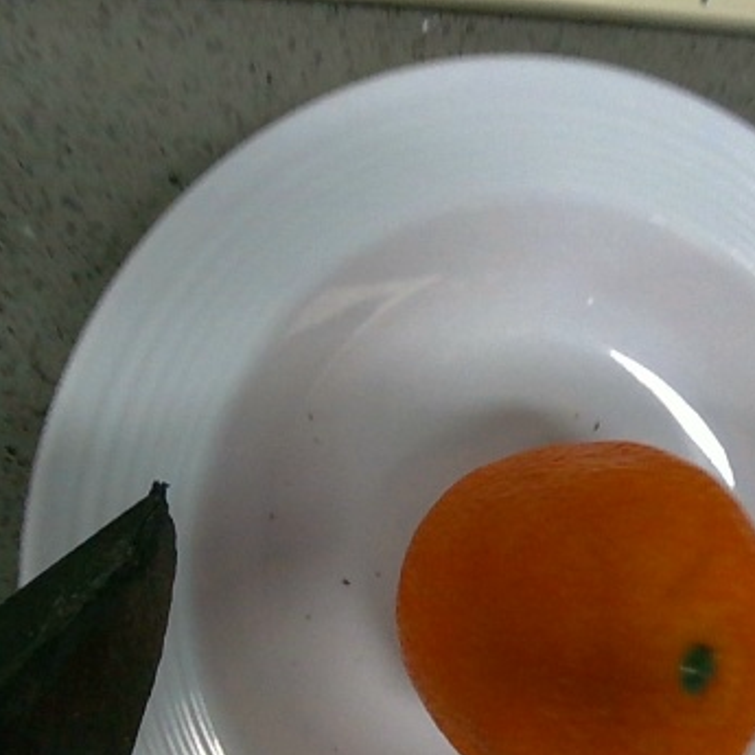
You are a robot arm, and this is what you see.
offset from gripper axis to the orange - 12 millimetres right, 34 millimetres down
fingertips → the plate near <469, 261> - 109 millimetres
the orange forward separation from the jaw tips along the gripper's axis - 22 millimetres
